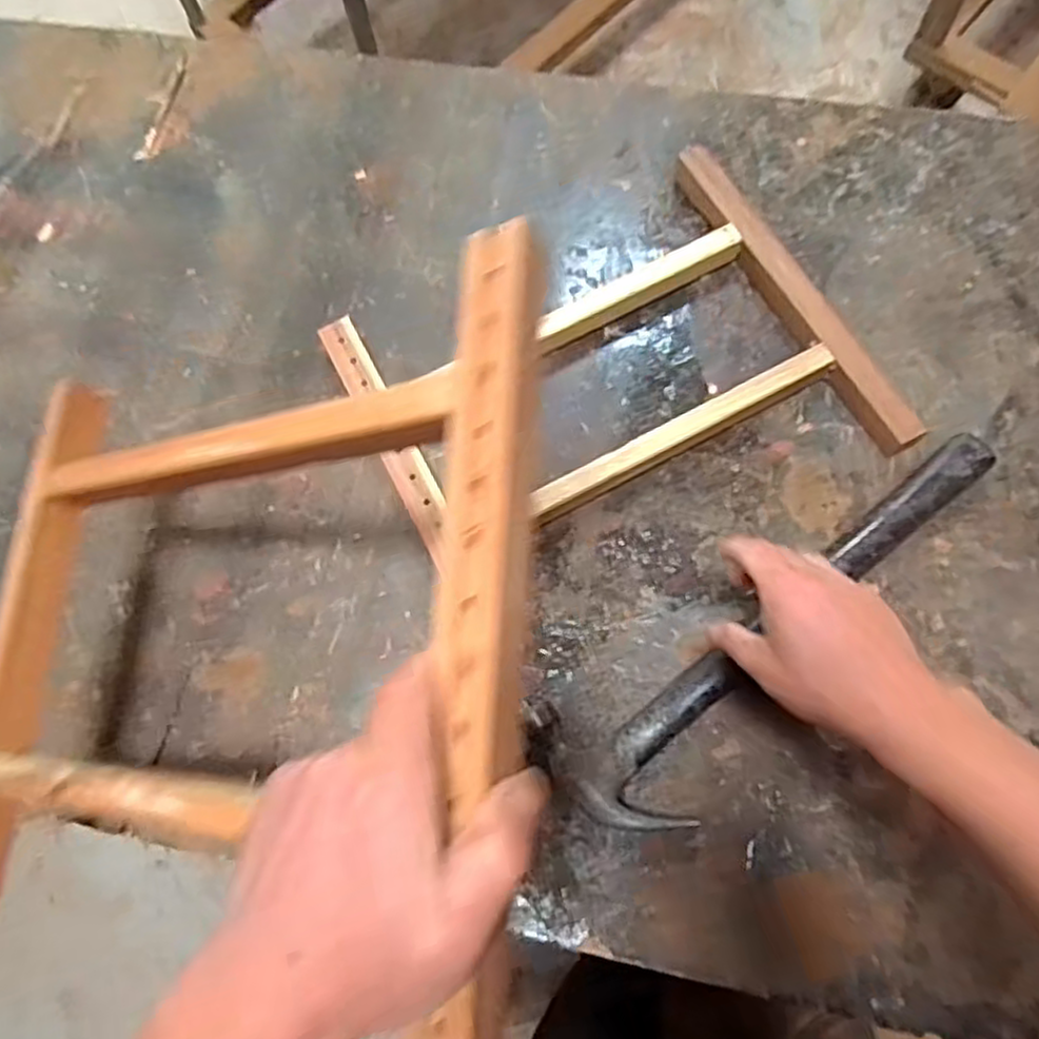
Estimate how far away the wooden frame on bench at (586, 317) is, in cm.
64.4
